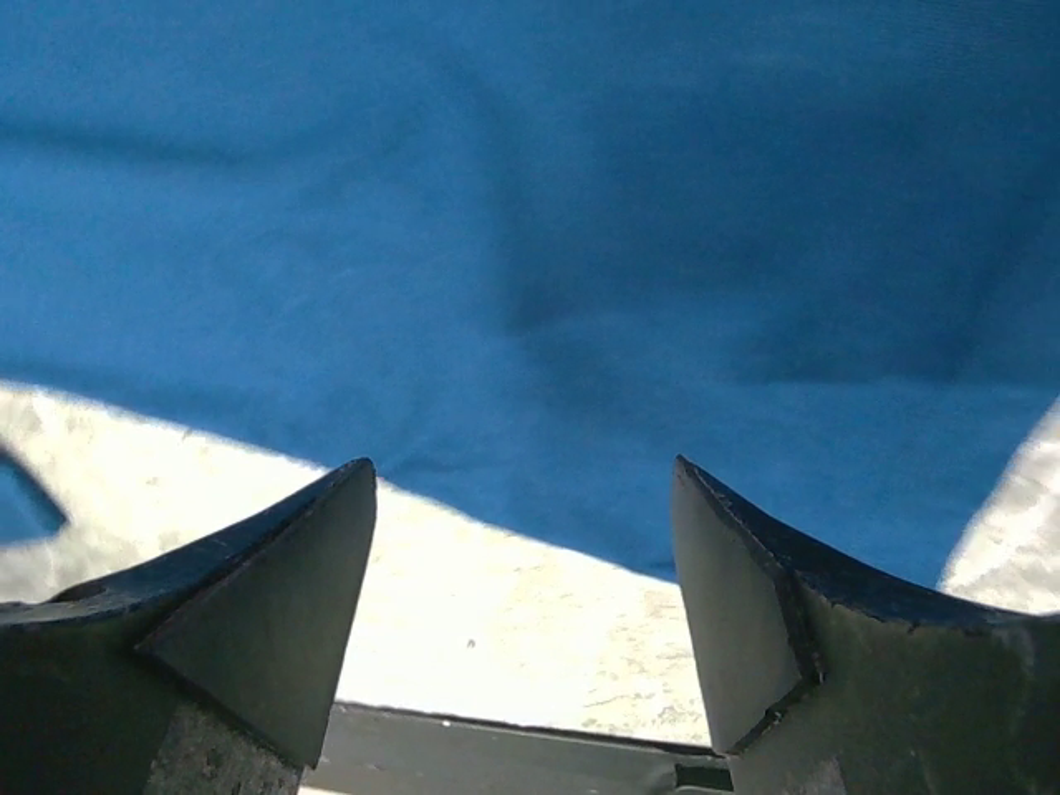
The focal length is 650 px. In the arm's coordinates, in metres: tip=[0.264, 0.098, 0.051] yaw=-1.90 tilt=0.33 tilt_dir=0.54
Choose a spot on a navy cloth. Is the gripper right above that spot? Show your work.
Navy cloth: at (520, 252)
Going straight down, the gripper lands at: (564, 371)
Offset right in the image ≈ -0.012 m
Offset up in the image ≈ 0.034 m
Image right, in the arm's axes = (cos(yaw), sin(yaw)) = (cos(-1.90), sin(-1.90)) = (-0.323, -0.946)
Image up, in the arm's axes = (-sin(yaw), cos(yaw)) = (0.946, -0.323)
Move = offset right · image right + offset up · image up = -0.012 · (-0.323, -0.946) + 0.034 · (0.946, -0.323) = (0.036, 0.000) m
New position = tip + move = (0.264, 0.098) + (0.036, 0.000) = (0.300, 0.098) m
Length of the move = √(0.036² + 0.000²) = 0.036 m
Lined up (within 0.02 m)? 0.036 ≥ 0.02, so no
